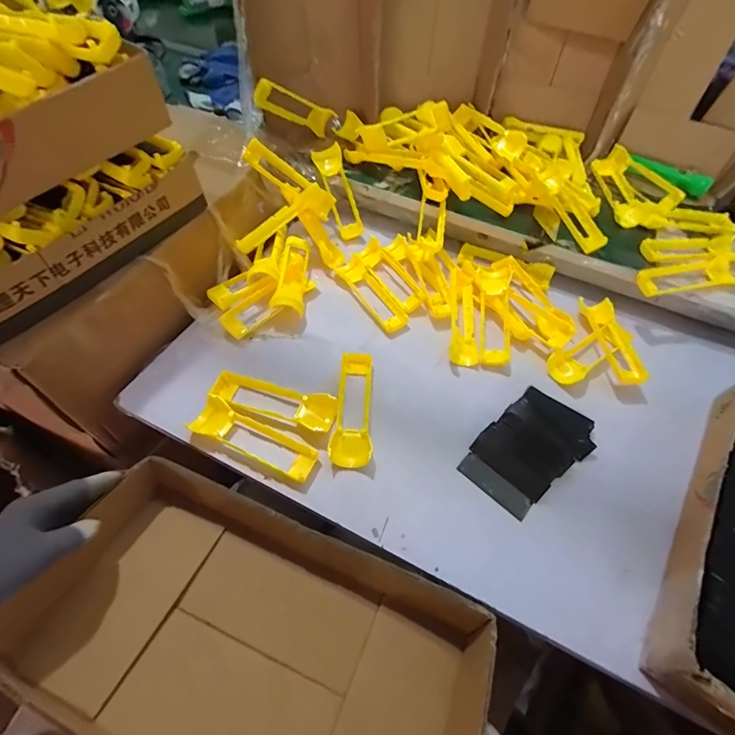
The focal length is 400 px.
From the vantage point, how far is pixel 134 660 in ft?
1.254

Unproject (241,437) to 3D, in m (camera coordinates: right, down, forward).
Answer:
(-0.160, 0.089, 0.500)

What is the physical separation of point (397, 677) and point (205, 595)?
22.2cm

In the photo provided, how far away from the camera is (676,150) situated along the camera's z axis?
793 mm

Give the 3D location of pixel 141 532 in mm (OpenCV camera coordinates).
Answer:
(-261, 190, 457)

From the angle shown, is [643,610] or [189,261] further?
[189,261]

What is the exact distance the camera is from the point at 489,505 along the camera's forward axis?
475 mm

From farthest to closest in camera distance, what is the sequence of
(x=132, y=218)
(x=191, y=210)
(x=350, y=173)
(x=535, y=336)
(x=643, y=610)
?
(x=350, y=173) → (x=535, y=336) → (x=191, y=210) → (x=132, y=218) → (x=643, y=610)

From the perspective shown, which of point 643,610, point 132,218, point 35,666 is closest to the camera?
point 35,666

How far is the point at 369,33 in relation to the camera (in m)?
0.708

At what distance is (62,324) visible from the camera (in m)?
0.442

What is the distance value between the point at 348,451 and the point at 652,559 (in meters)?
0.366

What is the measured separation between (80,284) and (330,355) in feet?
1.049

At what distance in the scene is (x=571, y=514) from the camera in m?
0.478

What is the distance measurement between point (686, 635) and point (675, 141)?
2.890ft

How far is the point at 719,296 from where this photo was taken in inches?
24.45

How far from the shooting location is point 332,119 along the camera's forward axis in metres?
0.792

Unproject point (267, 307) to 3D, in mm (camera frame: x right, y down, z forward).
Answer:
(-158, -94, 624)

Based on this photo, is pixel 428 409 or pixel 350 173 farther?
pixel 350 173

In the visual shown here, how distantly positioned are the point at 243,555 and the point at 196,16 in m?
1.603

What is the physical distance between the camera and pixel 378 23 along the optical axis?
2.298 ft

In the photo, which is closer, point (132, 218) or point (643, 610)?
point (643, 610)

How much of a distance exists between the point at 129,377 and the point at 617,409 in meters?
0.682
